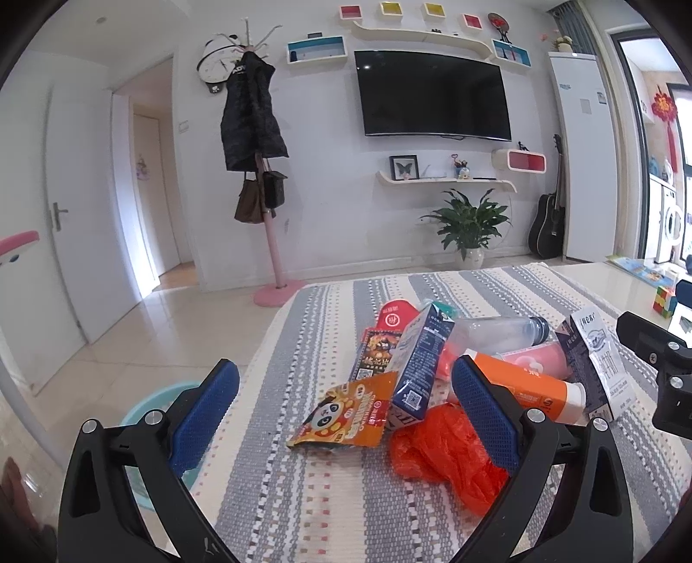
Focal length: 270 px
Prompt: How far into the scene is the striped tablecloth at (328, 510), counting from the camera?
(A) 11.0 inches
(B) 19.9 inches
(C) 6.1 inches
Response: C

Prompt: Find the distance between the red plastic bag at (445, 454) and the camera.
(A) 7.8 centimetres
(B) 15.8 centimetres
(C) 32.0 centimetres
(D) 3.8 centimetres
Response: B

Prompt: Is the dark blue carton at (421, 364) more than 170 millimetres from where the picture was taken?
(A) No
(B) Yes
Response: B

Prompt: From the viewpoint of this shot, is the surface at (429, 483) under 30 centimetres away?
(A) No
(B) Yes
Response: B

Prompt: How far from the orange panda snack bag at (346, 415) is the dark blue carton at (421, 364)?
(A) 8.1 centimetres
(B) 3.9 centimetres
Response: A

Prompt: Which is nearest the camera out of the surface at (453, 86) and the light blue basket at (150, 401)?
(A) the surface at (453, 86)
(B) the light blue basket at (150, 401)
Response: B

